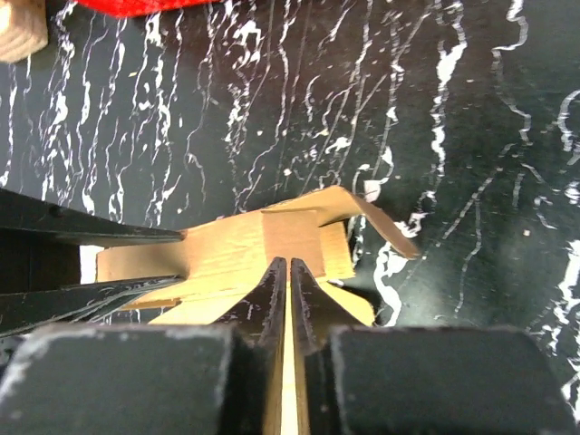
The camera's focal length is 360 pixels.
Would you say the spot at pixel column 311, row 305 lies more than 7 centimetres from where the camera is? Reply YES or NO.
YES.
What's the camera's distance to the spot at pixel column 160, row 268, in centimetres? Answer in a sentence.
The spot at pixel column 160, row 268 lies at roughly 27.0 centimetres from the camera.
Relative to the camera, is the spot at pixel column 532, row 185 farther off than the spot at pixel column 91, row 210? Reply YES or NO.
NO.
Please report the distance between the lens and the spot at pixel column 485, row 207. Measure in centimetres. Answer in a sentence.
In this image, the depth of the spot at pixel column 485, row 207 is roughly 25.4 centimetres.
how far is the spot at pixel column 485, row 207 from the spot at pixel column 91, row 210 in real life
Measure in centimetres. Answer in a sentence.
Measured point to point, the spot at pixel column 91, row 210 and the spot at pixel column 485, row 207 are 44.3 centimetres apart.
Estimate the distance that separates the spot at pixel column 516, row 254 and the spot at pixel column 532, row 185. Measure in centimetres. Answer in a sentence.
The distance separating the spot at pixel column 516, row 254 and the spot at pixel column 532, row 185 is roughly 4.9 centimetres.
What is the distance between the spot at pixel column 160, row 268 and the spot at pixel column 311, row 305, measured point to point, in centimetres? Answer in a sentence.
Between the spot at pixel column 160, row 268 and the spot at pixel column 311, row 305, the distance is 20.5 centimetres.
